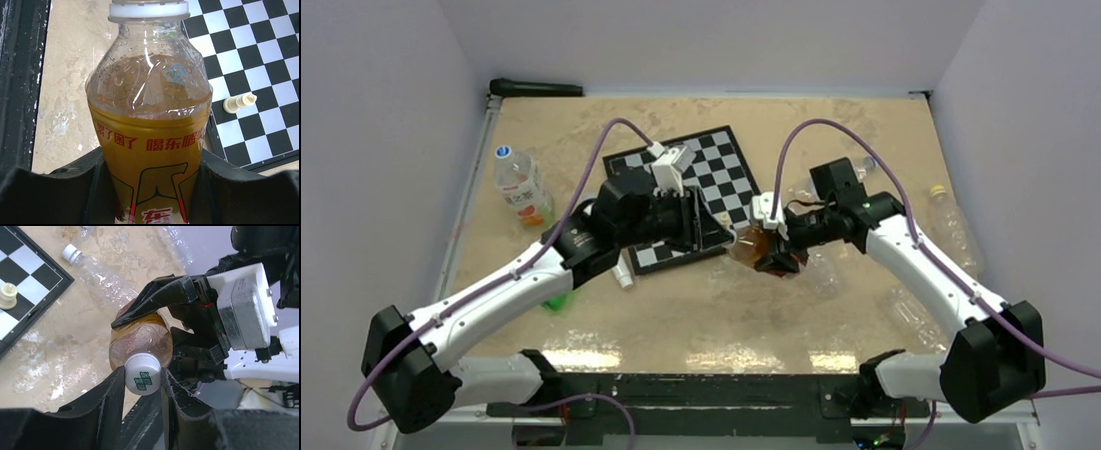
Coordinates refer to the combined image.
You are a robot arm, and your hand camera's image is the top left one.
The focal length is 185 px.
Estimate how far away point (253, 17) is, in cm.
30.0
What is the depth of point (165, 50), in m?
0.068
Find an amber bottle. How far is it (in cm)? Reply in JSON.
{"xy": [149, 121], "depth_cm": 6.3}
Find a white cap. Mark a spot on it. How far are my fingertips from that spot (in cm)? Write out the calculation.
Where the fingertips would meet: pixel (151, 137), depth ≈ 14.9 cm
White cap: pixel (148, 9), depth ≈ 5.9 cm
Forward = object depth - fingertip depth = 5.9 - 14.9 = -9.0 cm
Right of the fingertips ≈ 0.0 cm
Down from the fingertips ≈ -5.2 cm
Distance = √(forward² + right² + down²) = √((-9.0)² + 0.0² + (-5.2)²) = 10.4 cm
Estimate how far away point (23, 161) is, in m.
0.276
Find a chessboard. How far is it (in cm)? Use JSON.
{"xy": [267, 55], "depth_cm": 29.4}
